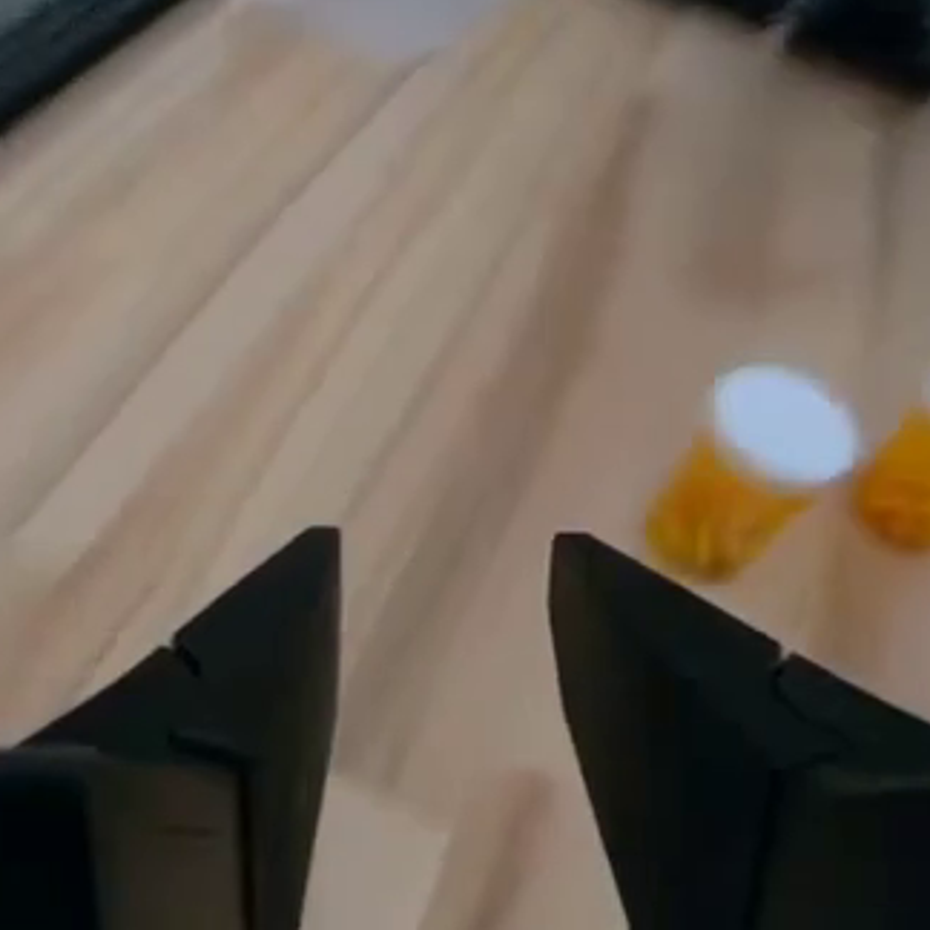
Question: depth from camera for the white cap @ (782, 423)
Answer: 28.3 centimetres.

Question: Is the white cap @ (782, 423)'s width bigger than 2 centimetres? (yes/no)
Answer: Yes.

